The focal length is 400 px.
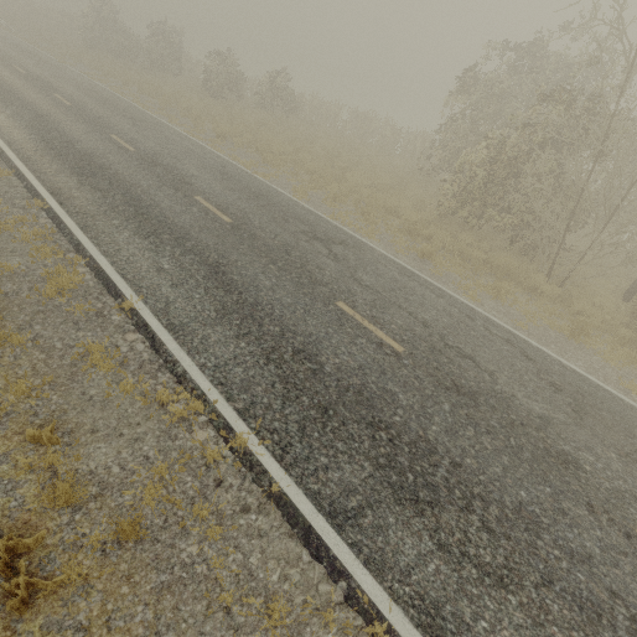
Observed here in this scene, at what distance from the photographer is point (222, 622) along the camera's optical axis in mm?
3601

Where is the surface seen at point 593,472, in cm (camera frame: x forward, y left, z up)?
(628, -416, -237)

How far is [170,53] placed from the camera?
93.6 feet

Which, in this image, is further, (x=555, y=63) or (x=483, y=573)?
(x=555, y=63)

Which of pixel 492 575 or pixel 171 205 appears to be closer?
pixel 492 575

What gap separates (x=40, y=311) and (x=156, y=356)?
2.22 meters

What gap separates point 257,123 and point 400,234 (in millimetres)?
12079

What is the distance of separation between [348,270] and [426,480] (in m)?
5.74

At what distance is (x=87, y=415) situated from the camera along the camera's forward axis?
5011 millimetres

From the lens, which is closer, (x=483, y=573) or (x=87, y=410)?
(x=483, y=573)

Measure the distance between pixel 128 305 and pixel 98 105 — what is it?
600 inches

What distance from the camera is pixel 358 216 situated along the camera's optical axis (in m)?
14.4

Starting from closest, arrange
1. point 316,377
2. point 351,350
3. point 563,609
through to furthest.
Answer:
point 563,609 → point 316,377 → point 351,350

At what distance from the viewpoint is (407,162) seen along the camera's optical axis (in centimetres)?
2292

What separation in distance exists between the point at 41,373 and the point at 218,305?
3.10m

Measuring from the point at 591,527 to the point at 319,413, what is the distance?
153 inches

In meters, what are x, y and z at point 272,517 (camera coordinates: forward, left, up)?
(4.55, 0.56, -2.36)

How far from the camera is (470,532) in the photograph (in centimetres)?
489

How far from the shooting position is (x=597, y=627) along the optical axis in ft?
14.3

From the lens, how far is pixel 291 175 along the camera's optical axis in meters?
16.4

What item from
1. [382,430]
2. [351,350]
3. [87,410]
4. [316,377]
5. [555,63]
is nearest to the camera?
[87,410]

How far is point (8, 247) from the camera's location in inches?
299
